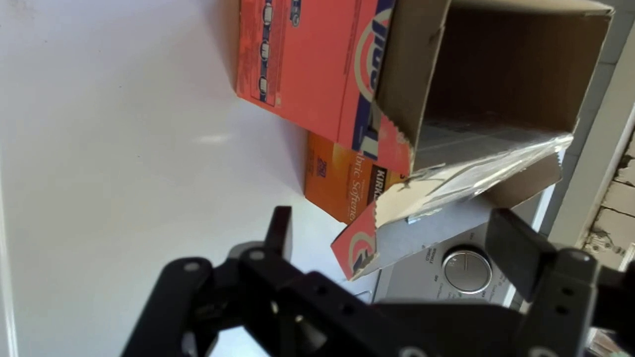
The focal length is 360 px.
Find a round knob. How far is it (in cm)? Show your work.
Position in the image: (467, 271)
Opposite edges: (448, 250), (486, 288)
Size in pixels = √((486 - 448)² + (288 - 250)²) = 54 px
True size ≈ 7.3 cm
Distance from the camera = focal length · true size / size in pixels = 360 · 7.3 / 54 = 48.7 cm
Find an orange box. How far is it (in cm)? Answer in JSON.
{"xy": [305, 75], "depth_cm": 26.3}
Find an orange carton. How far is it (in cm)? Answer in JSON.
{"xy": [332, 179], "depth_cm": 39.0}
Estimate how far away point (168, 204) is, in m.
0.346
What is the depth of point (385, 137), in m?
0.209
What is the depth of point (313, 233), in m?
0.485
